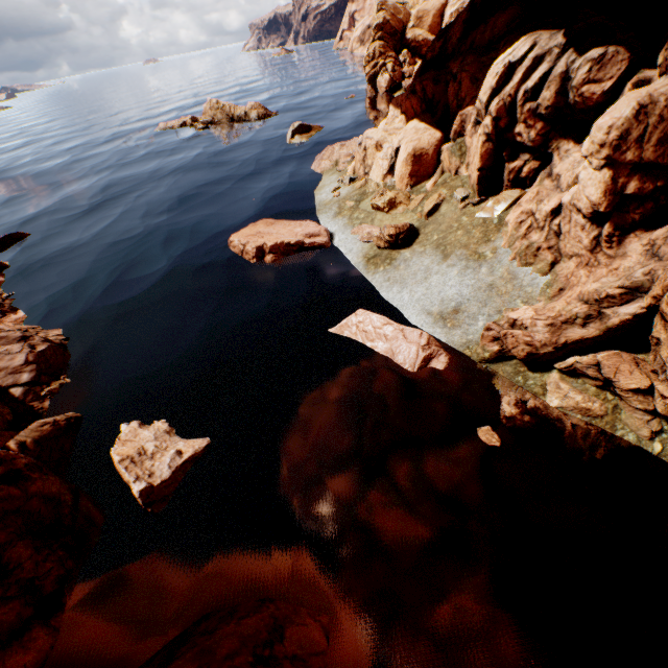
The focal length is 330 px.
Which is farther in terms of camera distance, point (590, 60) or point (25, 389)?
point (25, 389)

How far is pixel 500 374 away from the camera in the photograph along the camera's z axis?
9.36 m

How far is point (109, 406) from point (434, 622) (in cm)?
1042

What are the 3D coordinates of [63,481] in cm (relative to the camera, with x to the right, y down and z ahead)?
(-677, 369, 834)

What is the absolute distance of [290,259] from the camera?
1556 cm

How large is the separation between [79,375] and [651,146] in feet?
55.2

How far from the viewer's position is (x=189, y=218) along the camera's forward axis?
2095 centimetres

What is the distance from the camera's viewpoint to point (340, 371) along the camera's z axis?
10258 mm

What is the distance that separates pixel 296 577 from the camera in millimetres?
6617

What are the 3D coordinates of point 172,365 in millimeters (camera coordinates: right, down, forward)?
(-5560, 1098, 11516)

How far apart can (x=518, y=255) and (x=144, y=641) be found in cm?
1283

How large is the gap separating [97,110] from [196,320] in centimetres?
9369

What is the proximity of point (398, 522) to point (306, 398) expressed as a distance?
4.03 meters

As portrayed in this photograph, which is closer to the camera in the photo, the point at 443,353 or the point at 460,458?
the point at 460,458

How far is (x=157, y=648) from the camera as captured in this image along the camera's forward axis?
242 inches

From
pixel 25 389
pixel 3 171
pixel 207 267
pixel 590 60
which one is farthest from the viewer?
pixel 3 171

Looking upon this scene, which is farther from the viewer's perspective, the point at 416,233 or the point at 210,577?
the point at 416,233

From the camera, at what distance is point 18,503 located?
704 cm

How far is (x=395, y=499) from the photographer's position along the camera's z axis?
24.3 ft

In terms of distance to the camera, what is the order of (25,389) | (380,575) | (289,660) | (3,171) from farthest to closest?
1. (3,171)
2. (25,389)
3. (380,575)
4. (289,660)

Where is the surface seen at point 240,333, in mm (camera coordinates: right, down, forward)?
(-3420, -19, 12227)

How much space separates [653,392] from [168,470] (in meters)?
11.3

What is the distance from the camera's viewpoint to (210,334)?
1245 centimetres
